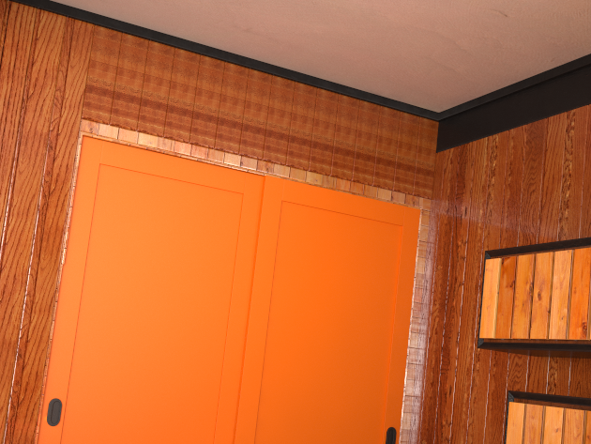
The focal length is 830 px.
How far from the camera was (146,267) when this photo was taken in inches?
141

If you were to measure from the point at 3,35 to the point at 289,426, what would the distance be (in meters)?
2.07

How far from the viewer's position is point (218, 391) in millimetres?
3669

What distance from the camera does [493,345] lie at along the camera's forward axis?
3.16m

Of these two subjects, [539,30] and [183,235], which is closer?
[539,30]

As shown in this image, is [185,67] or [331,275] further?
[331,275]

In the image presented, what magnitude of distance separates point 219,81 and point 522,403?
192cm

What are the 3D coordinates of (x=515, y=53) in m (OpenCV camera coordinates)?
(0.90, -0.69, 3.47)

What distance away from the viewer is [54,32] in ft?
11.4

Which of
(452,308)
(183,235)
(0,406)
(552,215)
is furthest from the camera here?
(452,308)

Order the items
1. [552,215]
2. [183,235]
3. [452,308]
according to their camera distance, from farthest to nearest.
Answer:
[452,308]
[183,235]
[552,215]

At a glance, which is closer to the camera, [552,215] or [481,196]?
[552,215]

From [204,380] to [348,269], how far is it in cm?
88

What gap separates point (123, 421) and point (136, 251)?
0.73m

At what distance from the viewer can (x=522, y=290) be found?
120 inches

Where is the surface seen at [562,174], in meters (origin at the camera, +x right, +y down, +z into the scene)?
(1.10, -0.20, 3.43)

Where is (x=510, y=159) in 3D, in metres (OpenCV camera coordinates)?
(0.96, -0.28, 3.75)

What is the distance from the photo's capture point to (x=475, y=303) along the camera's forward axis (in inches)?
149

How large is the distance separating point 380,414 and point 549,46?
1.85 metres

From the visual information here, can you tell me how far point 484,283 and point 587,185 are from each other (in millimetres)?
564

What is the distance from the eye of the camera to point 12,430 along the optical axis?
10.6ft

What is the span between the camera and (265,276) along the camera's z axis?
3794mm

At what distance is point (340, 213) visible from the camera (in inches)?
158
